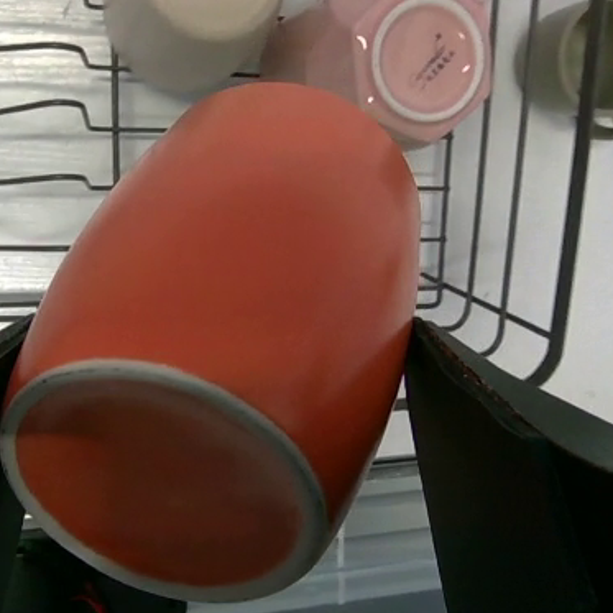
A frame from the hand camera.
Work out how far the pink mug seen at column 396, row 43 is from the camera's viewpoint. Round it. Reply in plain English. -> The distance from the camera to the pink mug seen at column 396, row 43 is 10 inches.
How far does the orange mug seen at column 202, row 390 lie from the point of view of this shot? Round it. Reply in plain English. -> The image puts the orange mug seen at column 202, row 390 at a depth of 4 inches.
In the real world, how long is the orange mug seen at column 202, row 390? Round it. Reply in plain English. -> The length of the orange mug seen at column 202, row 390 is about 5 inches.
